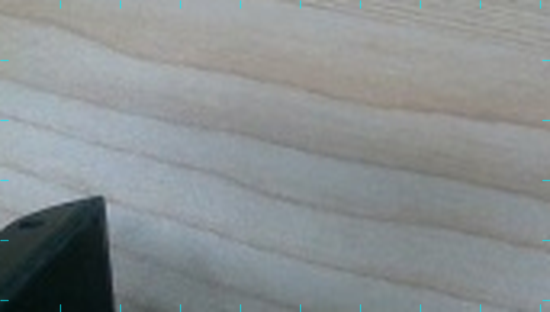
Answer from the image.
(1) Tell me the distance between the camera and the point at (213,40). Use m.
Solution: Roughly 0.131 m from the viewpoint.
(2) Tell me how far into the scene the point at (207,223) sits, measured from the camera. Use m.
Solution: That's 0.111 m.
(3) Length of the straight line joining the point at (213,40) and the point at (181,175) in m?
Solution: Approximately 0.029 m.
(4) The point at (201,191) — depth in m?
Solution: Approximately 0.114 m.
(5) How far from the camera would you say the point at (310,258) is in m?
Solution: It's about 0.106 m away.
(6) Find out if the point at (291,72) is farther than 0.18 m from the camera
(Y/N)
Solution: N
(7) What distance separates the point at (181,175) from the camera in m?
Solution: That's 0.116 m.
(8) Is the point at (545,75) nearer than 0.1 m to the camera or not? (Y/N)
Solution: N
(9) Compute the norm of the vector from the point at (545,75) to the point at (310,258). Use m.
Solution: Looks like 0.054 m.
